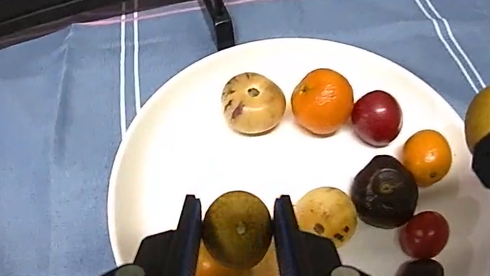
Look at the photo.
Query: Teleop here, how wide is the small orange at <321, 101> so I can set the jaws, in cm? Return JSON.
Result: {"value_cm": 4.2}
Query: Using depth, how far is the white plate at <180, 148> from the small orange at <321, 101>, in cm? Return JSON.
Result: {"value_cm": 10.1}
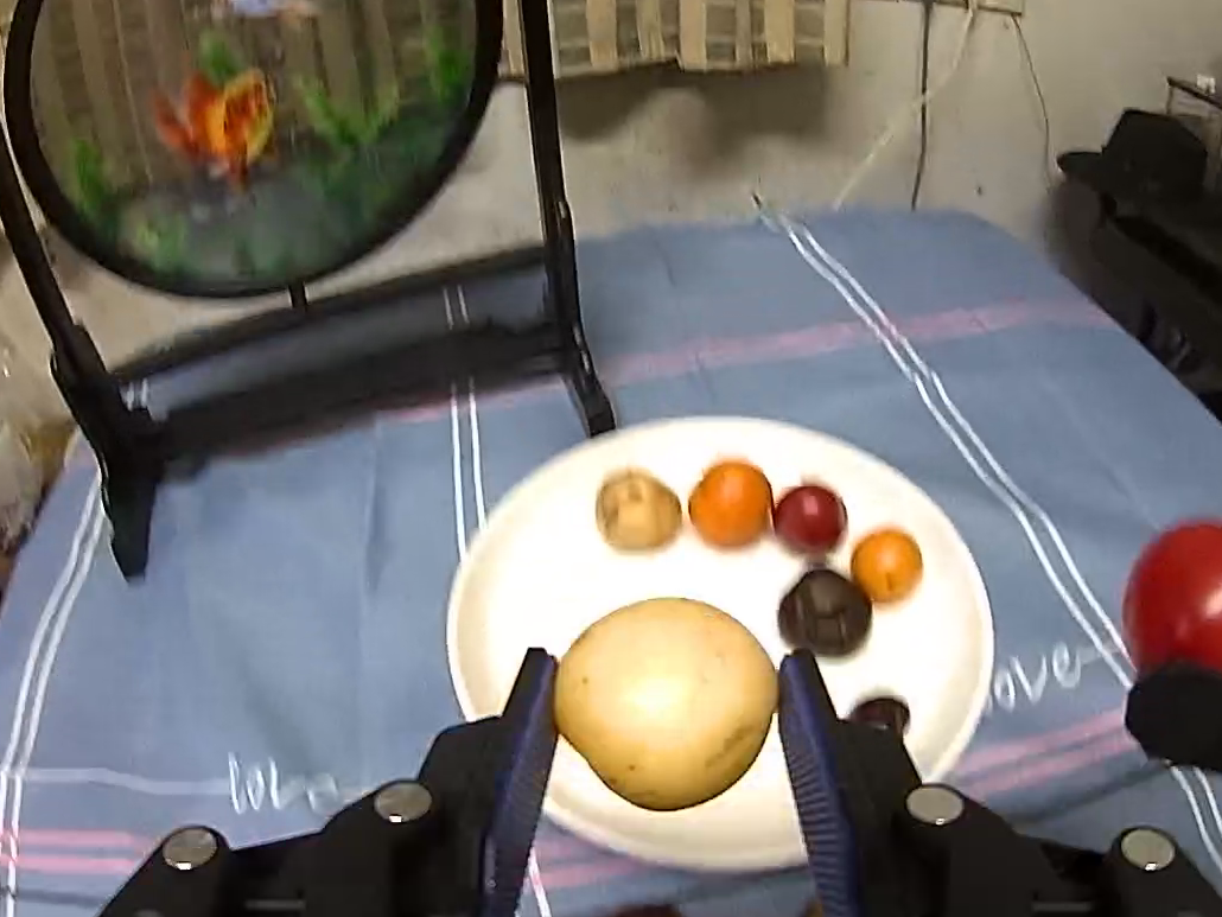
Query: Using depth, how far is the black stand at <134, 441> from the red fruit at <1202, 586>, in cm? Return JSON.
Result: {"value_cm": 56.2}
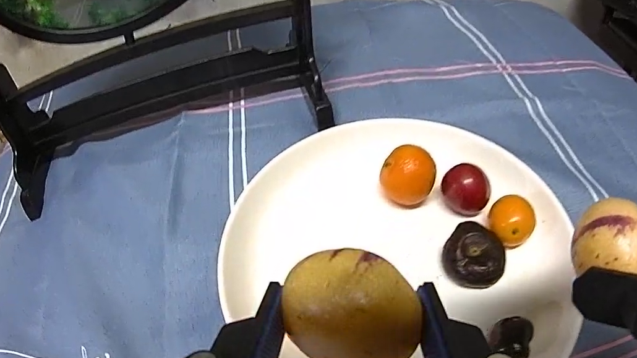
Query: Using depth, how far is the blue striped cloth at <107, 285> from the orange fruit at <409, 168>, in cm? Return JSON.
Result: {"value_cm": 25.8}
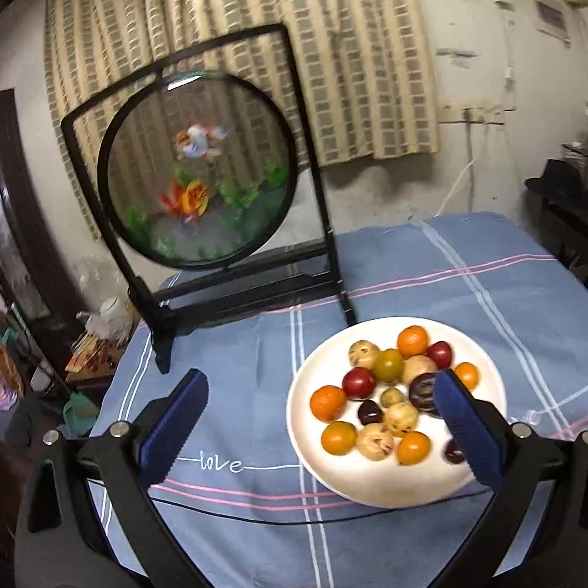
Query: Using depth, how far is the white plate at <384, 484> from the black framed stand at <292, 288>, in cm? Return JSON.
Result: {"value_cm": 33.3}
